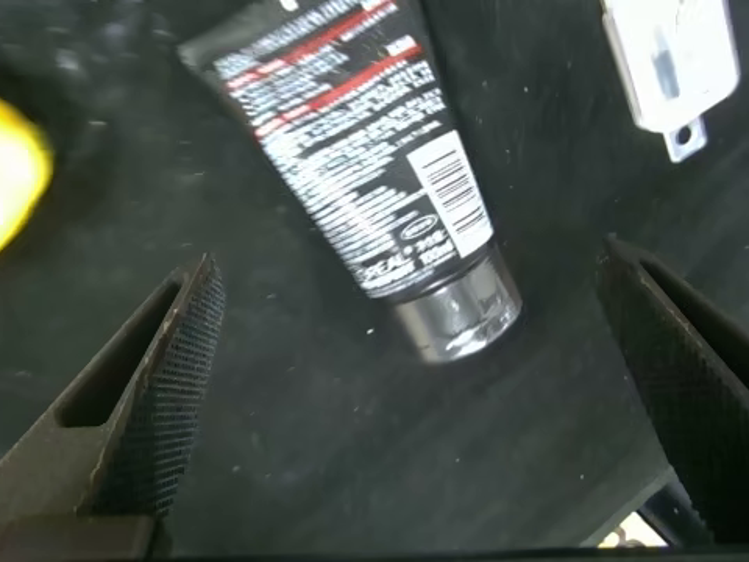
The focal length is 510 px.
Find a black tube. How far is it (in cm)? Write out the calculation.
Pixel: (361, 172)
Edge pixels: (310, 216), (448, 108)
Span in pixels = √((448 - 310)² + (216 - 108)²) = 175 px
Actual span ≈ 5.5 cm
Depth = focal length × actual span / span in pixels = 510 × 5.5 / 175 = 16.0 cm
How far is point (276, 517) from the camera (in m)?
0.25
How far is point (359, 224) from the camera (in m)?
0.16
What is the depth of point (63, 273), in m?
0.18
